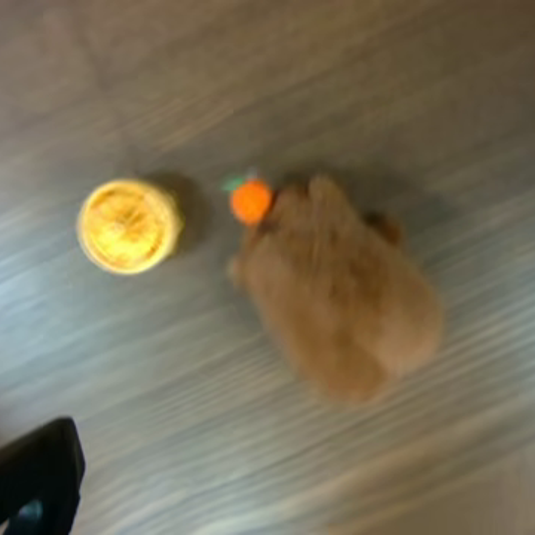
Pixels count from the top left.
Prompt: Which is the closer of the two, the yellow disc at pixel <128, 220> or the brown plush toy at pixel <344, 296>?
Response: the brown plush toy

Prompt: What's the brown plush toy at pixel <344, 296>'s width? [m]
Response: around 0.078 m

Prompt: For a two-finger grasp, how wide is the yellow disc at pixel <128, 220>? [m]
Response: around 0.054 m

